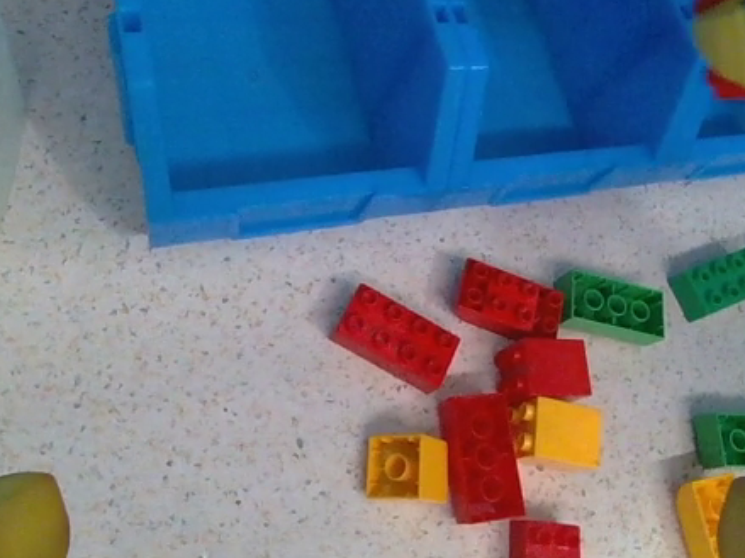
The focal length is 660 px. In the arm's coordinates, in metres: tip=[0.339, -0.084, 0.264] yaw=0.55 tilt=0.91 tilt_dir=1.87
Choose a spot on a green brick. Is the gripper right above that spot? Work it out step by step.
Green brick: pixel (608, 307)
Where the gripper would land: (233, 531)
Error right in the image ~ 0.207 m
Error up in the image ~ 0.127 m
Image right, in the arm's axes = (cos(yaw), sin(yaw)) = (cos(0.55), sin(0.55)) = (0.853, 0.523)
Image up, in the arm's axes = (-sin(yaw), cos(yaw)) = (-0.523, 0.853)
Move = error right * image right + error up * image up = 0.207 * (0.853, 0.523) + 0.127 * (-0.523, 0.853) = (0.110, 0.217) m
Goal = tip + move = (0.339, -0.084) + (0.110, 0.217) = (0.449, 0.133) m
Length of the move = sqrt(0.110**2 + 0.217**2) = 0.243 m
Lined up (within 0.02 m)? 0.243 >= 0.02, so no
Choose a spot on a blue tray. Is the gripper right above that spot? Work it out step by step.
Blue tray: pixel (352, 41)
Where the gripper would land: (233, 531)
Error right in the image ~ 0.044 m
Error up in the image ~ 0.284 m
Image right, in the arm's axes = (cos(yaw), sin(yaw)) = (cos(0.55), sin(0.55)) = (0.853, 0.523)
Image up, in the arm's axes = (-sin(yaw), cos(yaw)) = (-0.523, 0.853)
Move = error right * image right + error up * image up = 0.044 * (0.853, 0.523) + 0.284 * (-0.523, 0.853) = (-0.111, 0.265) m
Goal = tip + move = (0.339, -0.084) + (-0.111, 0.265) = (0.228, 0.181) m
Length of the move = sqrt((-0.111)**2 + 0.265**2) = 0.287 m
Lined up (within 0.02 m)? 0.287 >= 0.02, so no
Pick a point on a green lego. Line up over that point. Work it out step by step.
Green lego: pixel (716, 285)
Where the gripper would land: (233, 531)
Error right in the image ~ 0.293 m
Error up in the image ~ 0.151 m
Image right, in the arm's axes = (cos(yaw), sin(yaw)) = (cos(0.55), sin(0.55)) = (0.853, 0.523)
Image up, in the arm's axes = (-sin(yaw), cos(yaw)) = (-0.523, 0.853)
Move = error right * image right + error up * image up = 0.293 * (0.853, 0.523) + 0.151 * (-0.523, 0.853) = (0.171, 0.282) m
Goal = tip + move = (0.339, -0.084) + (0.171, 0.282) = (0.510, 0.198) m
Length of the move = sqrt(0.171**2 + 0.282**2) = 0.330 m
Lined up before the move (within 0.02 m)? 0.330 >= 0.02, so no
